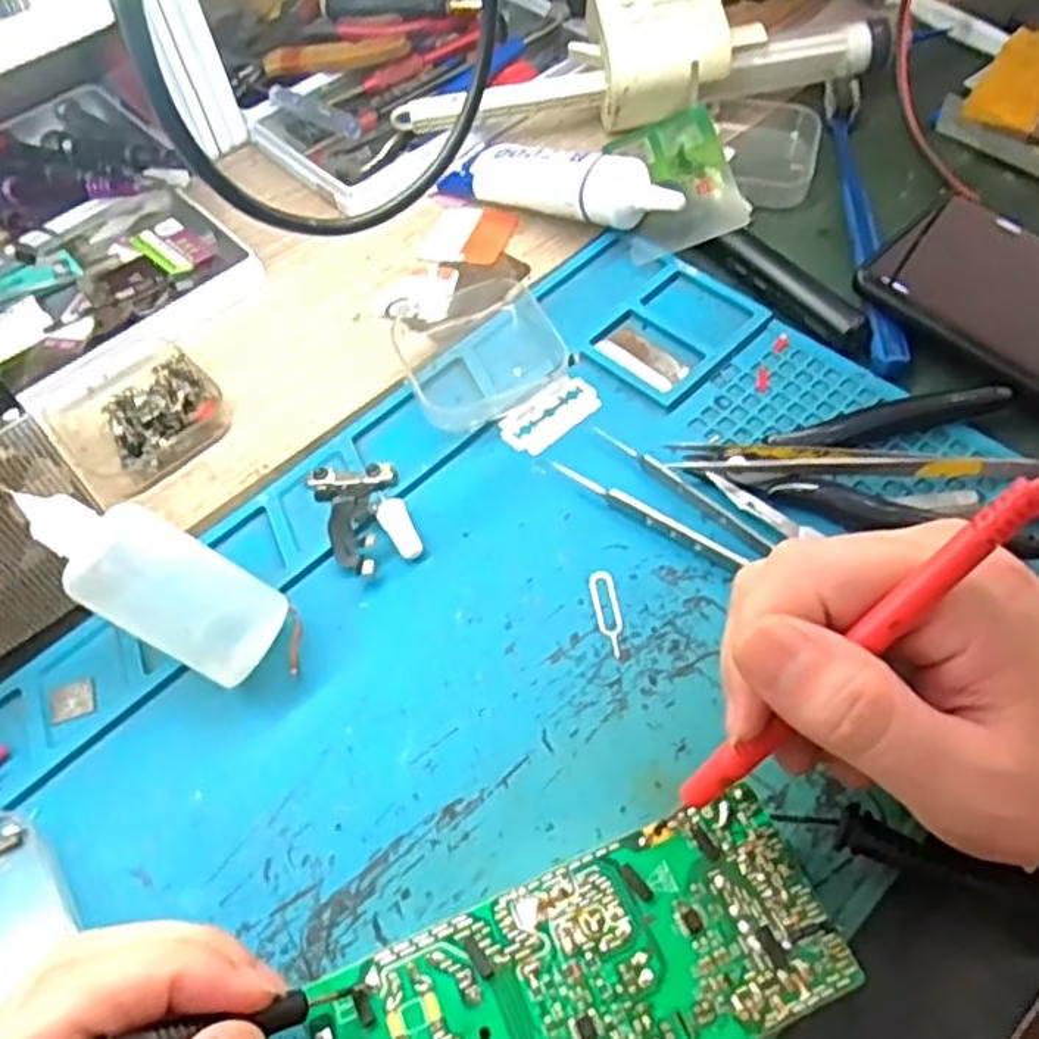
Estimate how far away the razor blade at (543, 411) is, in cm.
36.1
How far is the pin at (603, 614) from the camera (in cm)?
31.0
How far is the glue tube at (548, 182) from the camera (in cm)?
41.5
